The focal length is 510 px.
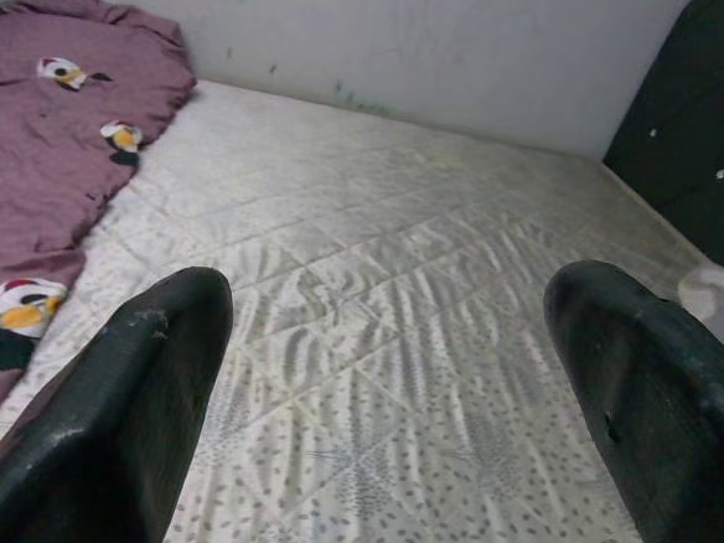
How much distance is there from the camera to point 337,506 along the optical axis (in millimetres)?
473

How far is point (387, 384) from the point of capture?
2.002 feet

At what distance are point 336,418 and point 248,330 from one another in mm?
164

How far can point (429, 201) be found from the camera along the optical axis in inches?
41.44

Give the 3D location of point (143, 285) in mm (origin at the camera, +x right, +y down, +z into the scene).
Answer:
(-286, 19, 655)

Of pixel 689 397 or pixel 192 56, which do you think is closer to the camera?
pixel 689 397

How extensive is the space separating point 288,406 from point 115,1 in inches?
46.67

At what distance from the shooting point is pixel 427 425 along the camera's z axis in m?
0.573

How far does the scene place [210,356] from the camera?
92 mm

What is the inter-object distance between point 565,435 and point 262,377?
36.9cm

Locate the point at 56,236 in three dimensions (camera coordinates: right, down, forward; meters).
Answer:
(-0.403, -0.047, 0.659)

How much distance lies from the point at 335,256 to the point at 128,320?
0.738m

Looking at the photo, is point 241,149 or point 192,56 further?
point 192,56

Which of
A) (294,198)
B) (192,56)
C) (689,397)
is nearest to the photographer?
(689,397)

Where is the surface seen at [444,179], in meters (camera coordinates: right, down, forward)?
(0.189, -0.213, 1.163)

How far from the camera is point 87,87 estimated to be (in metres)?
1.043

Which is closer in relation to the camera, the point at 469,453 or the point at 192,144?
the point at 469,453

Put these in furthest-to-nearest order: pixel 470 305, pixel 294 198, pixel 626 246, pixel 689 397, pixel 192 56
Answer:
pixel 192 56, pixel 626 246, pixel 294 198, pixel 470 305, pixel 689 397

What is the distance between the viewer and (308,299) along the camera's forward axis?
70.5 centimetres

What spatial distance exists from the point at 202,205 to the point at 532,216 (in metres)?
0.694

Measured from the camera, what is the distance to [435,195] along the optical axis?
3.550 ft

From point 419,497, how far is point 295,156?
0.770 metres

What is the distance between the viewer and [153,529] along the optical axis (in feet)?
0.231
